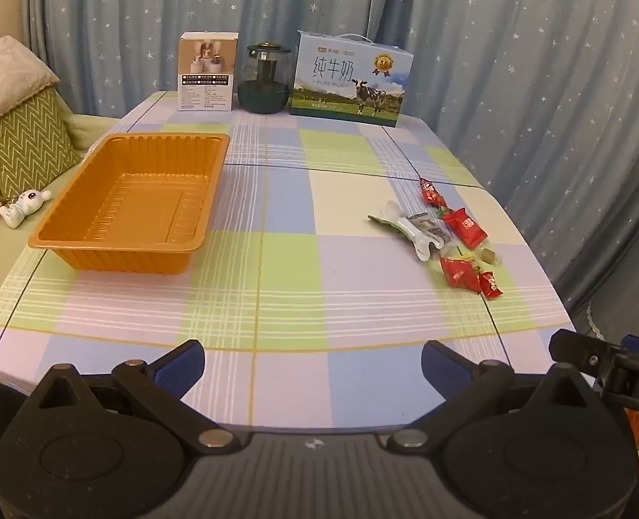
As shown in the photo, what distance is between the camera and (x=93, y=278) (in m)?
0.323

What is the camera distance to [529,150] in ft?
3.175

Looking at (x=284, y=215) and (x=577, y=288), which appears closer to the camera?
(x=284, y=215)

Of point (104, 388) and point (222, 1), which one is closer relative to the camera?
point (104, 388)

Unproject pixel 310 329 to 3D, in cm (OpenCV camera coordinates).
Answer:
(-0.9, 7.2, 33.6)

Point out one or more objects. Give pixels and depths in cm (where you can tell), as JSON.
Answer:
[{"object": "dark glass jar", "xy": [264, 81]}, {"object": "silver-white packet", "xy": [416, 230], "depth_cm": 45.2}, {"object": "small brown sweet", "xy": [489, 258], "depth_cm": 46.1}, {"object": "milk carton case", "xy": [351, 81], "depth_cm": 70.7}, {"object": "white product box", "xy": [207, 72], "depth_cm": 64.2}, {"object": "orange plastic tray", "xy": [131, 203], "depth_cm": 42.6}]

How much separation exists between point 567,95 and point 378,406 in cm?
115.3

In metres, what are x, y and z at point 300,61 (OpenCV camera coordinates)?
(-0.041, -0.451, 0.660)

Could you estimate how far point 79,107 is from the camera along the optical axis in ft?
3.627

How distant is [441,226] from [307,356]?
327mm

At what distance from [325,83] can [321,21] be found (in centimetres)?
34.9

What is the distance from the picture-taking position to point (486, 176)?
1.024 metres

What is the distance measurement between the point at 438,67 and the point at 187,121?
0.735 metres

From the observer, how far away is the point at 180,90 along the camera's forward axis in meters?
0.658

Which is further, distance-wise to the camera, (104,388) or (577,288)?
(577,288)

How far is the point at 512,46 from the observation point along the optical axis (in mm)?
716

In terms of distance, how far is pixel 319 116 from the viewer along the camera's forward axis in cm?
76.1

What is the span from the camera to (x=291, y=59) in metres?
0.673
